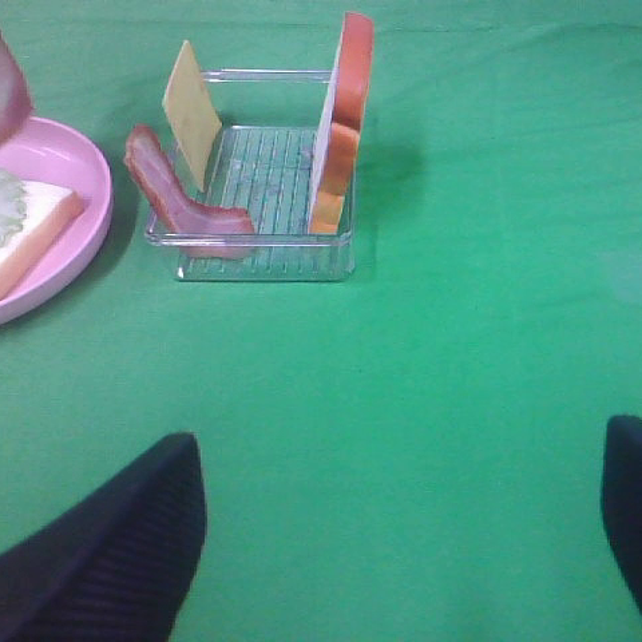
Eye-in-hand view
1. If the arm must grab whichever item is horizontally nearer the left edge of the image, which does it take, the cheese slice at pixel x=52, y=206 or the bacon strip at pixel x=183, y=214?
Options: the cheese slice | the bacon strip
the cheese slice
2. Suppose a calibration error shifted a marker from the bacon strip at pixel x=183, y=214 to the cheese slice at pixel x=52, y=206. In which direction is the shift, right or left?
Options: left | right
left
